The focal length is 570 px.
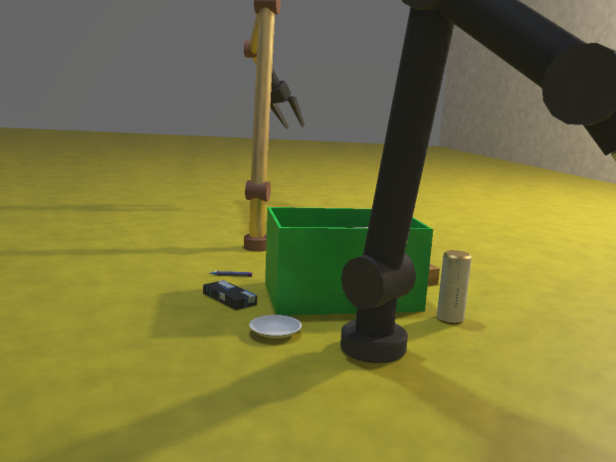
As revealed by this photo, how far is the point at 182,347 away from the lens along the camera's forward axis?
0.921 meters

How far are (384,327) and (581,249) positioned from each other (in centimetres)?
108.9

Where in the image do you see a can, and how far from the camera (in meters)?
(454, 286), 1.047 meters

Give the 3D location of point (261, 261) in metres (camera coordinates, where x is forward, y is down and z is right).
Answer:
(1.423, 0.076, -0.116)

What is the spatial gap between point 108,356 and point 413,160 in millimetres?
547

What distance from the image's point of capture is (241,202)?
86.27 inches

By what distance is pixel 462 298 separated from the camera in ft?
3.457

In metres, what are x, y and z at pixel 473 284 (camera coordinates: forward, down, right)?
(1.316, 0.126, 0.389)

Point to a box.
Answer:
(230, 295)

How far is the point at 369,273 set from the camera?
0.869 meters

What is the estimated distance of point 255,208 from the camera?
1497mm

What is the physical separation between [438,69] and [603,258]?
1115 millimetres

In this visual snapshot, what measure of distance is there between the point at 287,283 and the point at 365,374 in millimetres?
272

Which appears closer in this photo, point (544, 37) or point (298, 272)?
point (544, 37)

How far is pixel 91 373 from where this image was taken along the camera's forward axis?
827 mm

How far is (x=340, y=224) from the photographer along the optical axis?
4.126ft

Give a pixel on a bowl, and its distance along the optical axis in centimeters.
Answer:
(275, 326), 101.3 centimeters

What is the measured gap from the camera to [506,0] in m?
0.677
